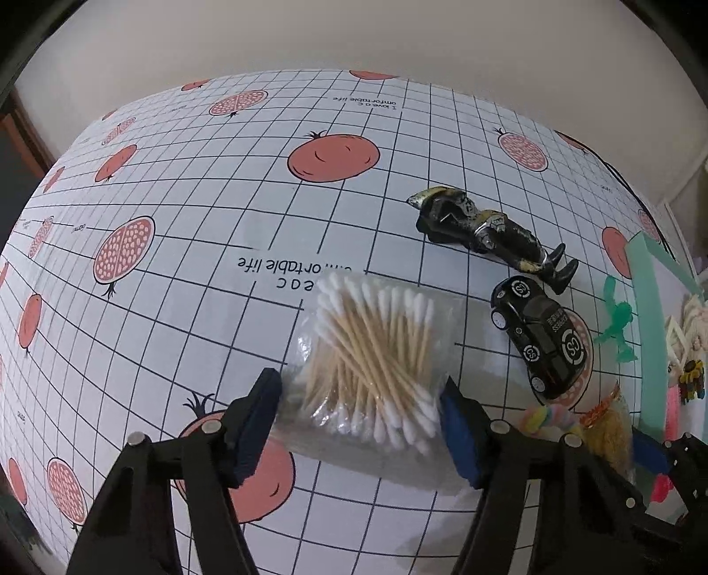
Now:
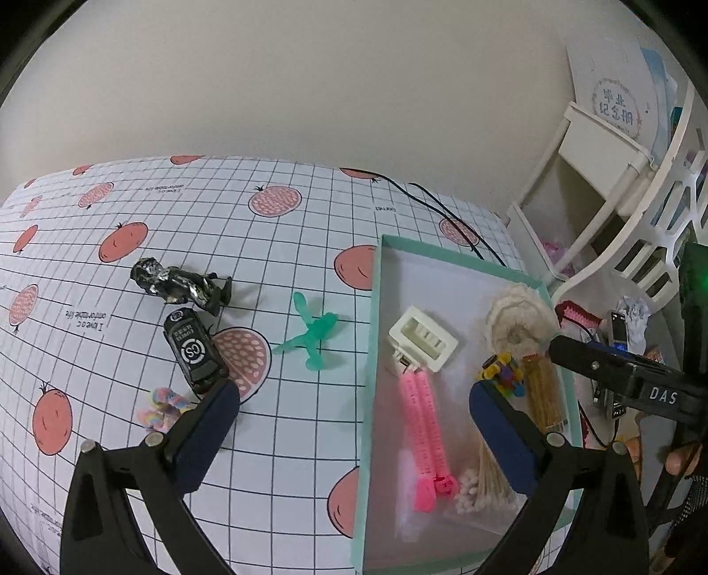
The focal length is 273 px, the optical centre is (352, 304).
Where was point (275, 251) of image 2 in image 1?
[558, 215]
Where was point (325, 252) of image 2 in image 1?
[592, 228]
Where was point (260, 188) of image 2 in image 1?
[499, 131]
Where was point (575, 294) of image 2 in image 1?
out of view
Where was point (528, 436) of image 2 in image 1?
on the gripper
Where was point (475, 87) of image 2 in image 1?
out of view
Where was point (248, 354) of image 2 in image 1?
hidden
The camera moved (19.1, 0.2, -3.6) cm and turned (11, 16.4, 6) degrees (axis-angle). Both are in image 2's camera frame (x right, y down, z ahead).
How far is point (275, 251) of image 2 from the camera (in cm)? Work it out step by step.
Same point in image 1: (558, 215)
Lens distortion: too large to triangulate
Estimated depth ~ 26.6 cm
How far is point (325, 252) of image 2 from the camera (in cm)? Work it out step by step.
Same point in image 1: (592, 228)
Lens distortion: too large to triangulate
Estimated depth ~ 28.0 cm
